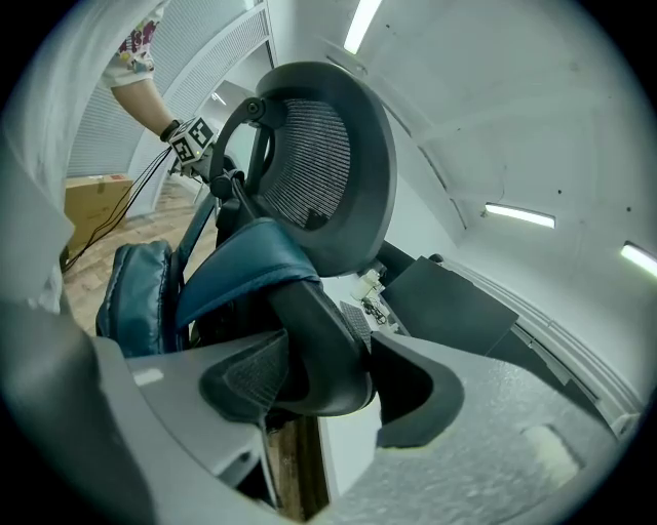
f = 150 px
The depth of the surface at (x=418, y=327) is 52.5 cm.
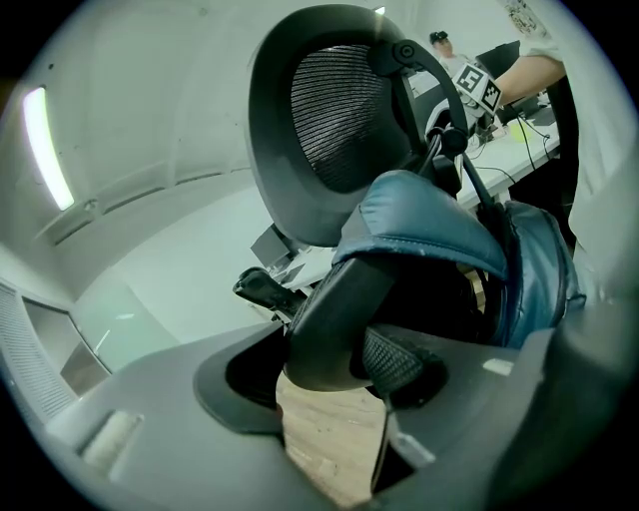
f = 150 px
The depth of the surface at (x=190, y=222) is 203.2 cm.
